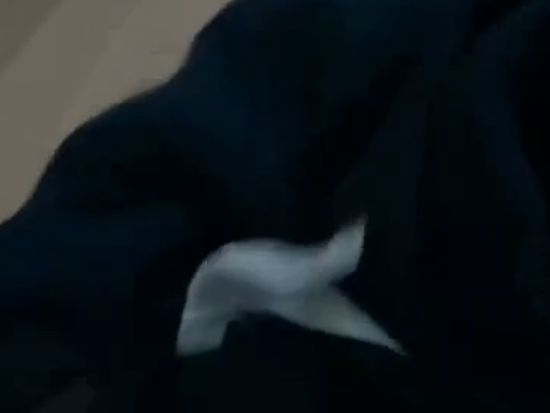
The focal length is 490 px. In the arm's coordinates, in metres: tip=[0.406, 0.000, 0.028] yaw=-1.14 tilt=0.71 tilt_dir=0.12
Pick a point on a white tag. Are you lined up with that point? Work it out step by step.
White tag: pixel (268, 277)
Going straight down, the gripper lands at: (256, 344)
Gap right in the picture ≈ -0.001 m
Gap up in the picture ≈ 0.013 m
Picture right, in the arm's axes = (cos(yaw), sin(yaw)) = (cos(-1.14), sin(-1.14)) = (0.418, -0.909)
Picture up, in the arm's axes = (-sin(yaw), cos(yaw)) = (0.909, 0.418)
Move = gap right × picture right + gap up × picture up = -0.001 × (0.418, -0.909) + 0.013 × (0.909, 0.418) = (0.011, 0.006) m
Goal = tip + move = (0.406, 0.000) + (0.011, 0.006) = (0.417, 0.006) m
Length of the move = √(0.011² + 0.006²) = 0.013 m
Lined up (within 0.02 m)? 0.013 < 0.02, so yes
